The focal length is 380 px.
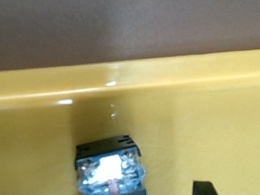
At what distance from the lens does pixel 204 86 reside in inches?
9.15

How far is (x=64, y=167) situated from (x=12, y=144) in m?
0.03

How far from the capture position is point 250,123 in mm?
243

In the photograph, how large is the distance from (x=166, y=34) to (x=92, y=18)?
45 mm

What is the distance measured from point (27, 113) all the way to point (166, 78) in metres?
0.08

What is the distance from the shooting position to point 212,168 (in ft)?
0.80

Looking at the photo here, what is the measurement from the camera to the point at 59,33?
8.51 inches

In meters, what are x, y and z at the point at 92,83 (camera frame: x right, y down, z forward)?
(-0.019, -0.008, 0.199)

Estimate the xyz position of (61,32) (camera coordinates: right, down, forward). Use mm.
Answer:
(-40, -38, 216)

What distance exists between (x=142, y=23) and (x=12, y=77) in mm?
81

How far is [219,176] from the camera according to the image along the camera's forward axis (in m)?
0.25

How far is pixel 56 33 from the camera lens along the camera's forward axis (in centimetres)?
21.6

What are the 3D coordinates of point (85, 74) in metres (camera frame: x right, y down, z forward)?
(-0.023, -0.012, 0.197)

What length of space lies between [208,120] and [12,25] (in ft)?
0.43

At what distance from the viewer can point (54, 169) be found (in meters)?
0.23

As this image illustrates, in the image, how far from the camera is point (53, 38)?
21.6cm

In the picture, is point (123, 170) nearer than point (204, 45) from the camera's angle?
Yes

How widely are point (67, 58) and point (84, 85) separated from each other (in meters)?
0.03

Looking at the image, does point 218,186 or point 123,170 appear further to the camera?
point 218,186

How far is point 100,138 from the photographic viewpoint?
0.758 feet
